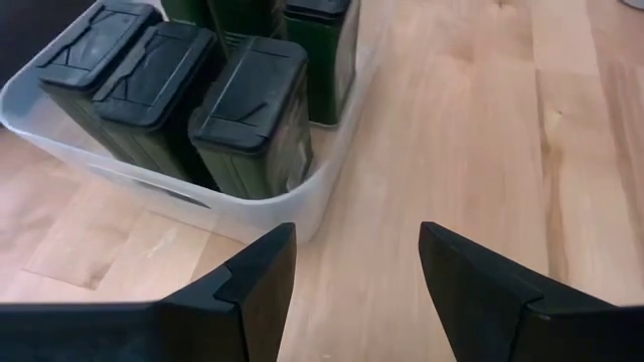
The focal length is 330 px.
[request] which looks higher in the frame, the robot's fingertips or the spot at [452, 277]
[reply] The robot's fingertips
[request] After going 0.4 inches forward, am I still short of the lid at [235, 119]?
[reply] Yep
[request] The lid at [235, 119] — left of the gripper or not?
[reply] Yep
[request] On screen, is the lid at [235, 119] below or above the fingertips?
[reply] Above
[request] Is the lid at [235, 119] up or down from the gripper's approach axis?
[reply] Up
